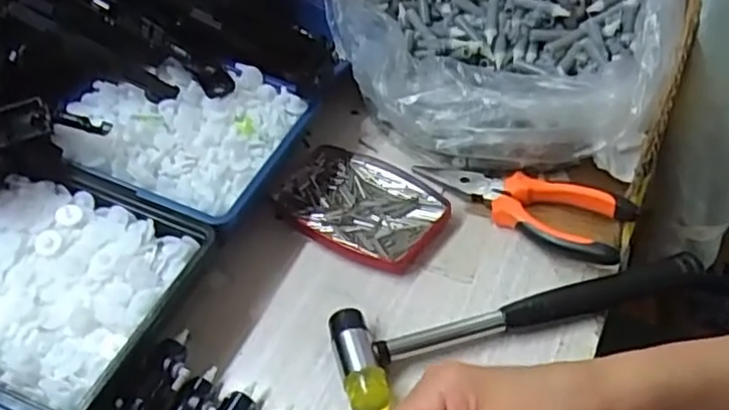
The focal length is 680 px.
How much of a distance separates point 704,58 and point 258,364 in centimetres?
35.7

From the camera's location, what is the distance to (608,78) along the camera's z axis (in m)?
0.469

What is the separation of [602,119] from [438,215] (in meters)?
0.128

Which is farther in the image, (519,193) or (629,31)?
(629,31)

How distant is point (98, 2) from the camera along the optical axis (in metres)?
0.502

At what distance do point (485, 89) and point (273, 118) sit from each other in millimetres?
153

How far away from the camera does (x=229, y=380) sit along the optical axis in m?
0.411

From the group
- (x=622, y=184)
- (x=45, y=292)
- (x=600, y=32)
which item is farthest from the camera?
(x=600, y=32)

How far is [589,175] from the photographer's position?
49.6 cm

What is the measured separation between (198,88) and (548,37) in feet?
0.924

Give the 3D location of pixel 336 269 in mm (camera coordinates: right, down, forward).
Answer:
(-19, 44, 463)

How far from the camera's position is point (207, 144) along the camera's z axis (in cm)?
48.0

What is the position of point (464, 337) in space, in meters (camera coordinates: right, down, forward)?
(0.060, 0.079, 0.407)

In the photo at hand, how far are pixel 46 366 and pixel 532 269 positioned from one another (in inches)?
11.73

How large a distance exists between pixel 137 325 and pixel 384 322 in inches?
5.82

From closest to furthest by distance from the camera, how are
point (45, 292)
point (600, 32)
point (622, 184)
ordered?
1. point (45, 292)
2. point (622, 184)
3. point (600, 32)

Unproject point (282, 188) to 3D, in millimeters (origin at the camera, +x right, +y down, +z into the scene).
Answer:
(-61, -12, 510)

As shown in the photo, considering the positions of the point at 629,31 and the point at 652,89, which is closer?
the point at 652,89

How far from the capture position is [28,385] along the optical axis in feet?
1.187

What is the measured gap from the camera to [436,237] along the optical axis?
473 millimetres

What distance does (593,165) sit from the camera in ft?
1.609

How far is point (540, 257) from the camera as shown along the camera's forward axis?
45.5 centimetres

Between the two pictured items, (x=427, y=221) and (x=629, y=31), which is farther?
(x=629, y=31)
